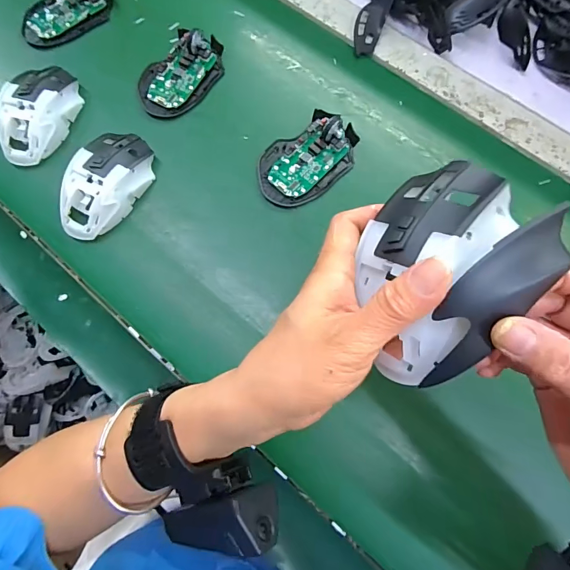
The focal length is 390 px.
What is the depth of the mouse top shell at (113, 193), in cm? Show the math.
Edge pixels: (139, 137), (66, 233)
True size: about 12.0 cm
Size in the image = sqrt((139 - 66)^2 + (233 - 137)^2) = 121 px
Distance = focal length * true size / size in the image = 390 * 12.0 / 121 = 38.7 cm
